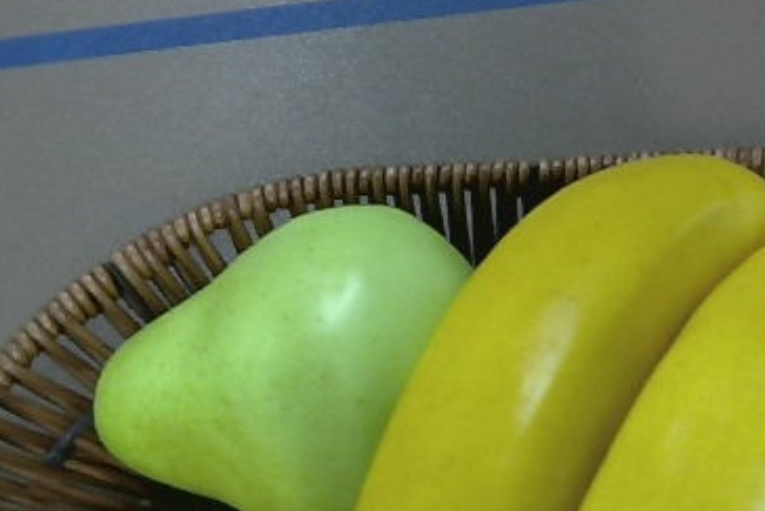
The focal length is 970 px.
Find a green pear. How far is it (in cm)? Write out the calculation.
Location: (249, 400)
Opposite edges: (203, 494), (340, 207)
Size in pixels = √((340 − 203)² + (494 − 207)²) = 318 px
Physical size ≈ 6.6 cm
Distance = focal length × physical size / size in pixels = 970 × 6.6 / 318 = 20.1 cm
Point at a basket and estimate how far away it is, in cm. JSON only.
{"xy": [15, 488], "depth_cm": 22.6}
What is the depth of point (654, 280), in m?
0.168
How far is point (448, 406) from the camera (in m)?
0.158
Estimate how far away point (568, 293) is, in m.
0.163
